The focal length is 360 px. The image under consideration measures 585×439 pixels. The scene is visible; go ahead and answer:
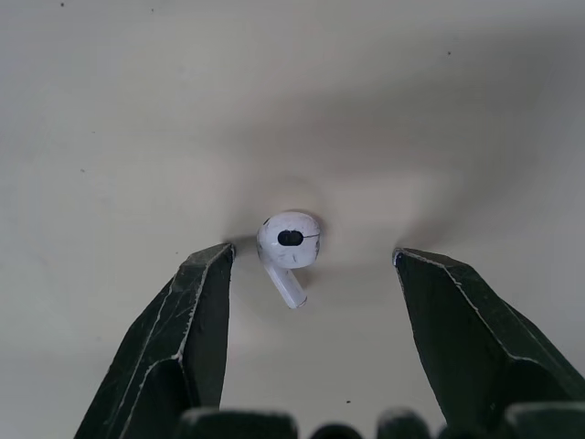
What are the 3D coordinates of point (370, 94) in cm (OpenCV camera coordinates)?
(2.0, -3.2, 9.2)

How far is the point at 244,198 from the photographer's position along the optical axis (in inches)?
4.02

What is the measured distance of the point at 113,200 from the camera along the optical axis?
0.104 metres

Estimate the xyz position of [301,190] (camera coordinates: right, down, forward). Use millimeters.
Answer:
(2, -8, 102)

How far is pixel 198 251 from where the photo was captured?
0.097m

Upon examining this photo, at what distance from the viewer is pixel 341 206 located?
0.104 m

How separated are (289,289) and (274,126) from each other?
48 millimetres

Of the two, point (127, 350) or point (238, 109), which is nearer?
point (127, 350)

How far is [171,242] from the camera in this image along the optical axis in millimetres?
107

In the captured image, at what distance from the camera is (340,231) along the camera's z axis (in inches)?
4.22

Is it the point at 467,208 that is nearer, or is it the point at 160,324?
the point at 160,324

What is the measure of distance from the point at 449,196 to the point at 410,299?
0.106 ft

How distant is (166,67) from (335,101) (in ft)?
0.144

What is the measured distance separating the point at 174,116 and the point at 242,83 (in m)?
0.020

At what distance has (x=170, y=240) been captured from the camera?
10.7cm

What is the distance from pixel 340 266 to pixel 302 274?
0.040ft

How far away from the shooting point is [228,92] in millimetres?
92

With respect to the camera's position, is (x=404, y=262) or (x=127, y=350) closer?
(x=127, y=350)

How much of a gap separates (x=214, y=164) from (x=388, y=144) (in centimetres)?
4.8

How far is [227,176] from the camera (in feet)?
0.326

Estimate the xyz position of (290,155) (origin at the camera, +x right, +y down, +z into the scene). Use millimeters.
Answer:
(-1, -17, 98)
